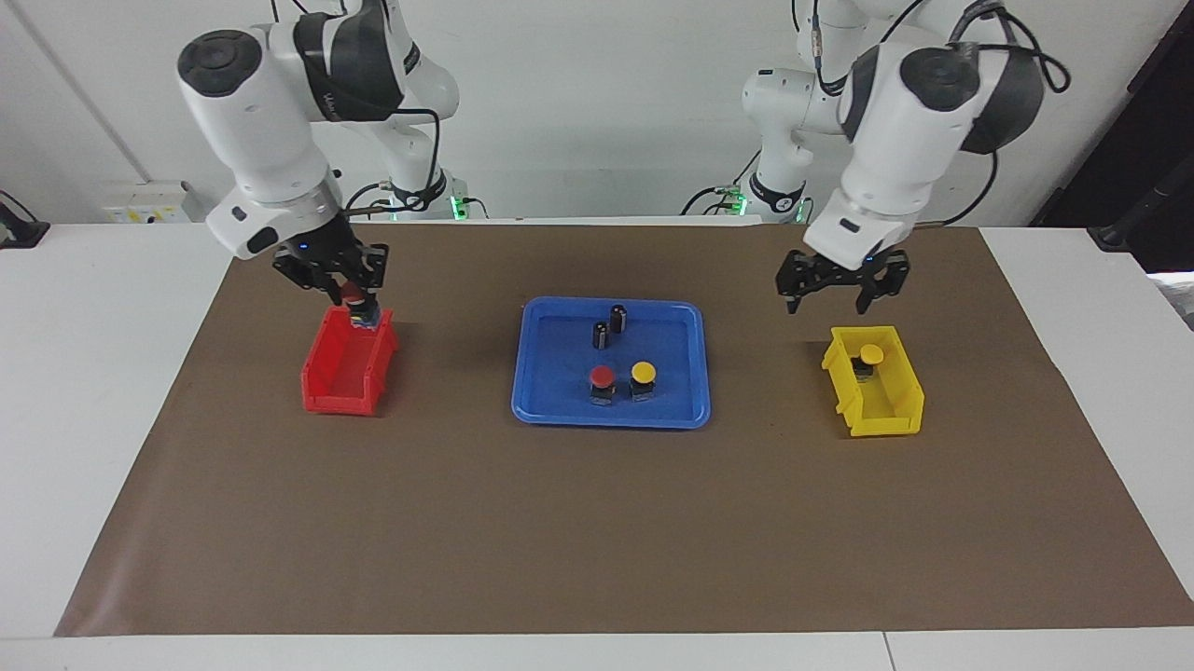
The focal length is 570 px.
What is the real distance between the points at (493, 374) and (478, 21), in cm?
101.3
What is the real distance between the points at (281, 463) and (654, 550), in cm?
60.7
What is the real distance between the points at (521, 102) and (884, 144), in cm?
135.5
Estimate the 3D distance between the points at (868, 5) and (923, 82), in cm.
31.0
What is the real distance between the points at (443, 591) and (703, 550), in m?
0.381
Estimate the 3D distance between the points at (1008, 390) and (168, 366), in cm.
149.9
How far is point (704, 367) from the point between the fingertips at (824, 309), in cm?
27.5
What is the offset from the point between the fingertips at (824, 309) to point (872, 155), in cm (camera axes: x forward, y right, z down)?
-23.8, -4.8, -13.6
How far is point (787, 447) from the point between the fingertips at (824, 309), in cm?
27.9
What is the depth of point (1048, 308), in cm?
114.0
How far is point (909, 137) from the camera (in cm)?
50.6
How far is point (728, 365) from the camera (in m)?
1.042
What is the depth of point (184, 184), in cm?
185.9
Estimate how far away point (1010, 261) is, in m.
1.210
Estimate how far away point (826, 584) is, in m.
0.823
